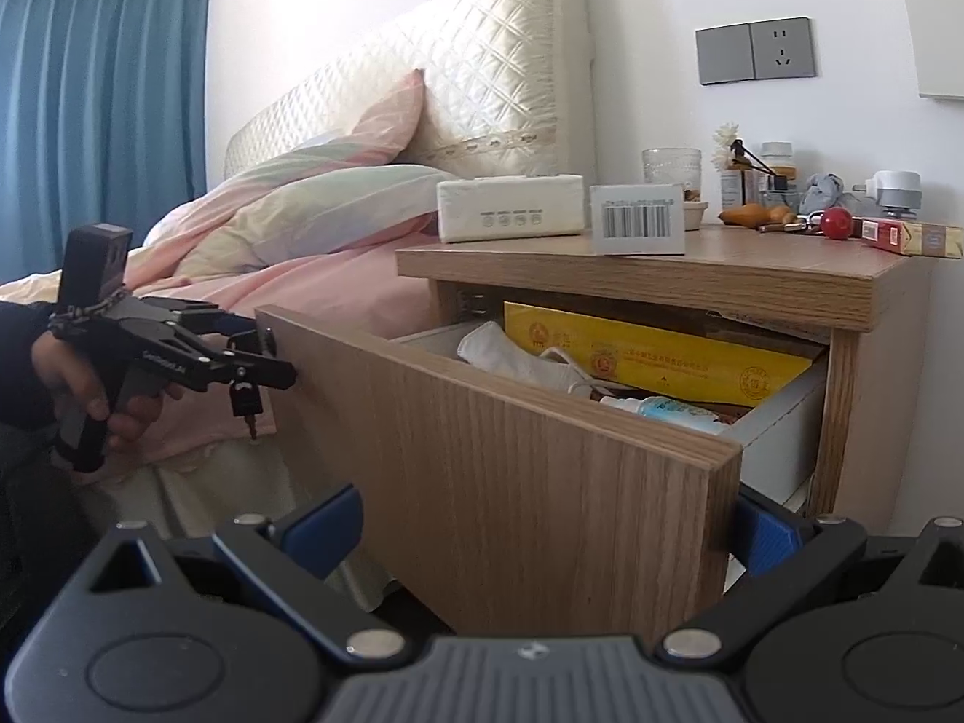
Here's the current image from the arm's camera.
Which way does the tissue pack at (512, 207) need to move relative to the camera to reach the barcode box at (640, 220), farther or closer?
closer

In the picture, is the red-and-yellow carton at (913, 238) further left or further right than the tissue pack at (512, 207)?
right

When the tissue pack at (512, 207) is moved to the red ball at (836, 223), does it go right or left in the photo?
right

